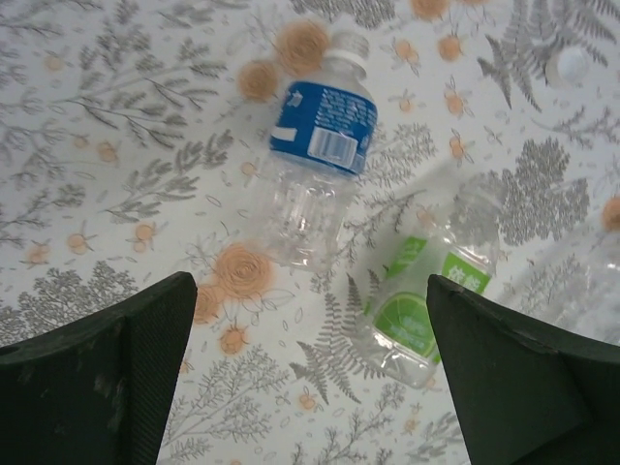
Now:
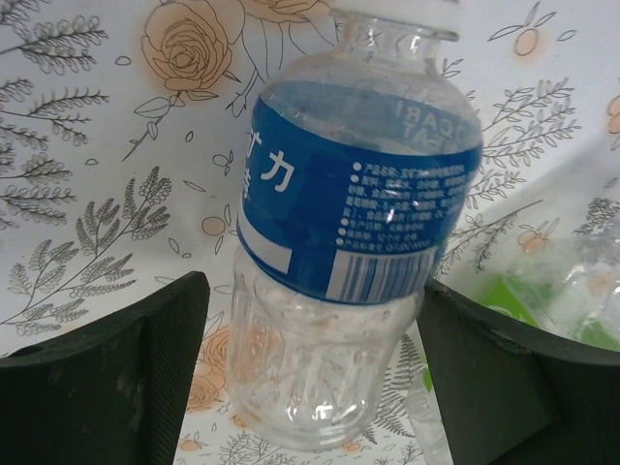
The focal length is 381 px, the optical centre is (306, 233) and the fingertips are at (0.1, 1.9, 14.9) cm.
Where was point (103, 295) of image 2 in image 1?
[172, 202]
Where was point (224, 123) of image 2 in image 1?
[265, 115]
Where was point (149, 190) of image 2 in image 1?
[221, 141]
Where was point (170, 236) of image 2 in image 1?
[222, 170]
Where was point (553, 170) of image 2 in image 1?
[429, 172]
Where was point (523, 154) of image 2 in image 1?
[411, 159]
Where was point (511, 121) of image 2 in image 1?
[402, 140]
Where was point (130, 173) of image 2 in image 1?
[214, 130]
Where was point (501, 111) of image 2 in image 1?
[397, 134]
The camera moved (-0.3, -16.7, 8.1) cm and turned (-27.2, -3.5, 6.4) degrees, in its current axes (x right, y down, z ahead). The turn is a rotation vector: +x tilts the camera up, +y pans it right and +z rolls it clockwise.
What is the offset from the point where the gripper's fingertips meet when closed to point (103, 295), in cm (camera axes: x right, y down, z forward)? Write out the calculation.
Match in image 1: (172, 202)
Lens distortion: small
Corrected for the turn = (172, 202) rotated by (27.2, 3.5, -6.4) degrees = (165, 17)
Shift in y = 17 − 295 = -278 px
Pixels from centre = 17 − 233 = -216 px
Depth = (focal length × move down − pixels from centre × move ahead) ÷ shift = (381 × (-16.7) − (-216) × 8.1) ÷ (-278) = (-6362.7 − (-1749.6)) ÷ (-278) = -4613.1 ÷ (-278) = 16.6 cm
Right of the camera = (x − centre x) × depth ÷ focal length = (103 − 306) × 16.6 ÷ 381 = -8.8 cm
Down from the camera = (y − centre y) × depth ÷ focal length = (295 − 233) × 16.6 ÷ 381 = 2.7 cm
From the fingertips = (right, down, depth) − fingertips = (-8.8, 2.7, 16.6) − (0.1, 1.9, 14.9) = (-8.9, 0.8, 1.7) cm
Would the fingertips close on that exact spot? no
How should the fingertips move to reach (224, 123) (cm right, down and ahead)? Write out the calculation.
Match in image 1: (265, 115)
Lens distortion: small
Corrected for the turn = (265, 115) rotated by (27.2, 3.5, -6.4) degrees = (250, -131)
Shift in y = -131 − 123 = -254 px
Pixels from centre = -131 − 233 = -364 px
Depth = (focal length × move down − pixels from centre × move ahead) ÷ shift = (381 × (-16.7) − (-364) × 8.1) ÷ (-254) = (-6362.7 − (-2948.4)) ÷ (-254) = -3414.3 ÷ (-254) = 13.4 cm
Right of the camera = (x − centre x) × depth ÷ focal length = (224 − 306) × 13.4 ÷ 381 = -2.9 cm
Down from the camera = (y − centre y) × depth ÷ focal length = (123 − 233) × 13.4 ÷ 381 = -3.9 cm
From the fingertips = (right, down, depth) − fingertips = (-2.9, -3.9, 13.4) − (0.1, 1.9, 14.9) = (-3.0, -5.8, -1.5) cm
Would the fingertips close on that exact spot? no
